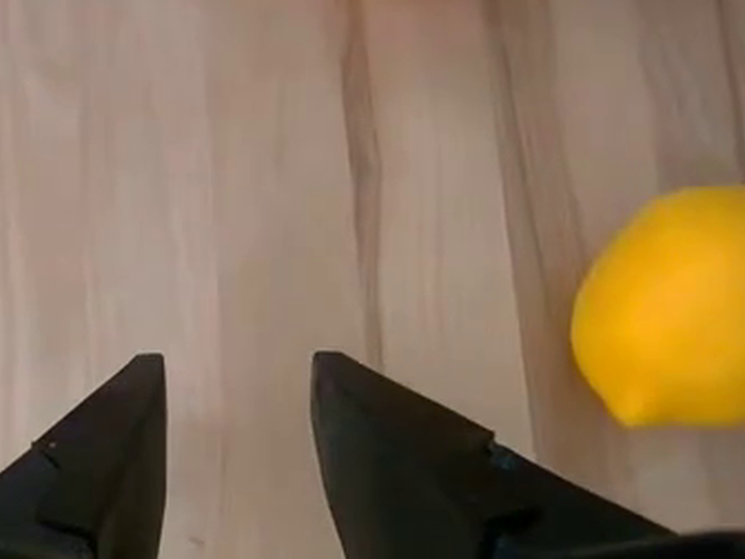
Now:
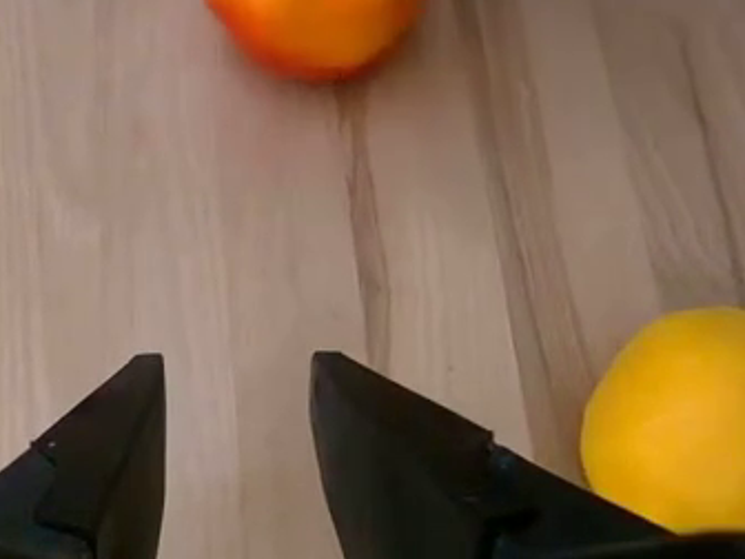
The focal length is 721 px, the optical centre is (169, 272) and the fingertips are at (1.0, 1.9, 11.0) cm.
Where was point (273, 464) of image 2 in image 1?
[257, 375]
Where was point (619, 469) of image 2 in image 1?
[611, 349]
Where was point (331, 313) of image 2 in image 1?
[319, 197]
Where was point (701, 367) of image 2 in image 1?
[702, 246]
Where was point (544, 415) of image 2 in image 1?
[535, 298]
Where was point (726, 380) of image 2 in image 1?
[727, 259]
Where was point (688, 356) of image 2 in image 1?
[689, 235]
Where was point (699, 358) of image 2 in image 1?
[700, 237]
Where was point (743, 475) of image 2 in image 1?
[740, 356]
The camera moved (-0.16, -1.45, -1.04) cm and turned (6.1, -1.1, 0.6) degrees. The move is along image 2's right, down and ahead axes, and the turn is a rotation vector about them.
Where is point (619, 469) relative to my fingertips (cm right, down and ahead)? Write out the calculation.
Match in image 1: (611, 349)
Lens distortion: small
With the camera's turn undone = (611, 349) rotated by (-6.1, 1.1, -0.6) degrees = (639, 424)
Shift in y = 424 − 469 = -45 px
Pixels from centre = 424 − 272 = 152 px
Depth = (focal length × move down − pixels from centre × move ahead) / shift = (721 × (-1.45) − 152 × (-1.04)) / (-45) = (-1045.45 − (-158.08)) / (-45) = -887.37 / (-45) = 19.7 cm
Right of the camera ≈ 12.4 cm
Down from the camera ≈ 5.5 cm
From the fingertips = (right, down, depth) − fingertips = (12.4, 5.5, 19.7) − (1.0, 1.9, 11.0) = (11.4, 3.6, 8.7) cm
Would the fingertips close on that exact spot? no
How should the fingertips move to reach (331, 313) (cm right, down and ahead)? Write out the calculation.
Match in image 1: (319, 197)
Lens distortion: small
With the camera's turn undone = (319, 197) rotated by (-6.1, 1.1, -0.6) degrees = (332, 272)
Shift in y = 272 − 313 = -41 px
Pixels from centre = 272 − 272 = 0 px
Depth = (focal length × move down − pixels from centre × move ahead) / shift = (721 × (-1.45) − 0 × (-1.04)) / (-41) = (-1045.45 − 0) / (-41) = -1045.45 / (-41) = 25.5 cm
Right of the camera = (x − centre x) × depth / focal length = (331 − 169) × 25.5 / 721 = 5.7 cm
Down from the camera = (y − centre y) × depth / focal length = (313 − 272) × 25.5 / 721 = 1.5 cm
From the fingertips = (right, down, depth) − fingertips = (5.7, 1.5, 25.5) − (1.0, 1.9, 11.0) = (4.7, -0.4, 14.5) cm
Would the fingertips close on that exact spot? no
